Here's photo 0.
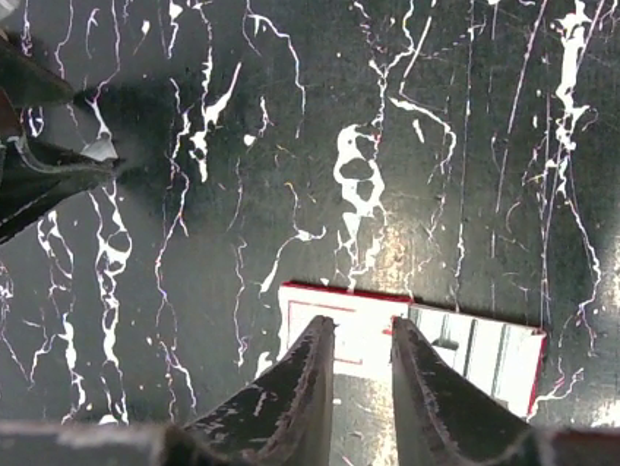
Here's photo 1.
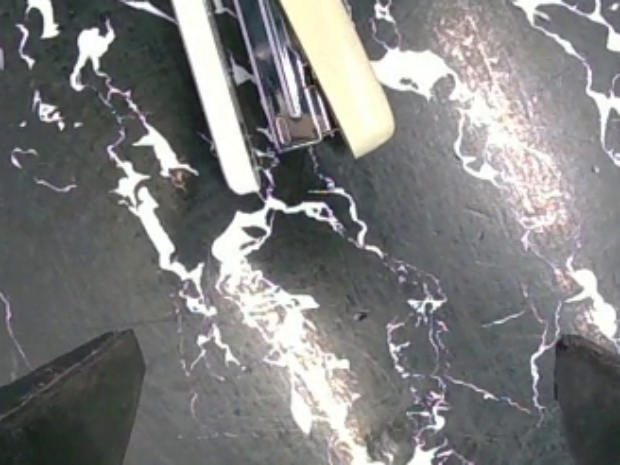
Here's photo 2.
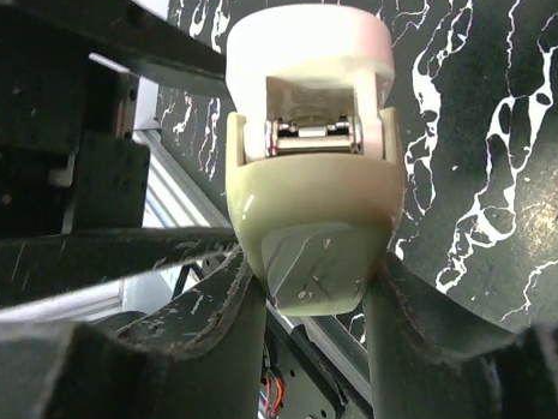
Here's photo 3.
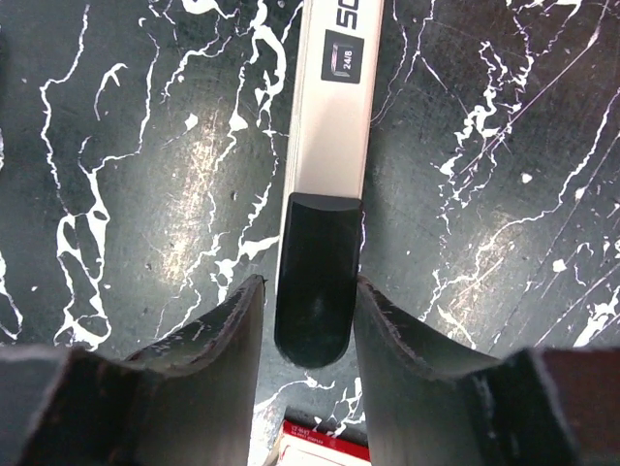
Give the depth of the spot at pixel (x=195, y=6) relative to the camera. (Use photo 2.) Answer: approx. 42.8 cm
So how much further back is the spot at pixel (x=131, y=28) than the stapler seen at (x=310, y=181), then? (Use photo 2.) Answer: approx. 7.4 cm
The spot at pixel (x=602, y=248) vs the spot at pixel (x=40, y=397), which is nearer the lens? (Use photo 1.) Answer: the spot at pixel (x=40, y=397)
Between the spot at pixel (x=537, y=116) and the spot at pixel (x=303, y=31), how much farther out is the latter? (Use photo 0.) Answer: approx. 4.7 cm
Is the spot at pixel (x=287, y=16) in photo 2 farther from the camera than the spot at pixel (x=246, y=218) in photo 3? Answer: no
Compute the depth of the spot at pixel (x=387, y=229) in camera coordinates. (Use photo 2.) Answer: approx. 9.4 cm
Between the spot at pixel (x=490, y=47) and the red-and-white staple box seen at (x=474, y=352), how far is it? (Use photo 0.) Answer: approx. 13.5 cm
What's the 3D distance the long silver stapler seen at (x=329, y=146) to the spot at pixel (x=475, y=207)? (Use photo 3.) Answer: approx. 8.3 cm
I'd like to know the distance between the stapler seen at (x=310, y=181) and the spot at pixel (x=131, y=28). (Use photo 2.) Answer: approx. 10.9 cm
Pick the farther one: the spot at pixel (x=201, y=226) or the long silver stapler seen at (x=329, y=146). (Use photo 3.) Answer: the spot at pixel (x=201, y=226)
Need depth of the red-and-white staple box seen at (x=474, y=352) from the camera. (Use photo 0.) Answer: approx. 25.3 cm
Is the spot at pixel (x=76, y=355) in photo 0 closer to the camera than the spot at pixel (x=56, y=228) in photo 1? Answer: no
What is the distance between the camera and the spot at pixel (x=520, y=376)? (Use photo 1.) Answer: approx. 26.8 cm
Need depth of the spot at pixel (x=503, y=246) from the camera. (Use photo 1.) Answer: approx. 25.8 cm
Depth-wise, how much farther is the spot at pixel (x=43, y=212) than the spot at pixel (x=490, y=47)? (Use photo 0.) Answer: approx. 7.0 cm
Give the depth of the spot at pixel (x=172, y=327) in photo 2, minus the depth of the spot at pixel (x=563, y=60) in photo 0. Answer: -15.5 cm
